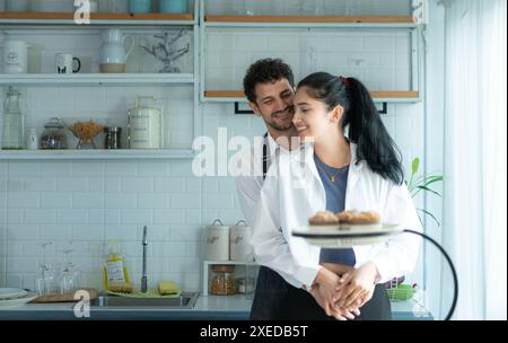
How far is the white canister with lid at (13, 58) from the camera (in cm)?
541.1
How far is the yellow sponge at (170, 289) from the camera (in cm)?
565.0
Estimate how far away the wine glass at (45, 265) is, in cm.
531.7
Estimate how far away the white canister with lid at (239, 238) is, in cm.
592.3
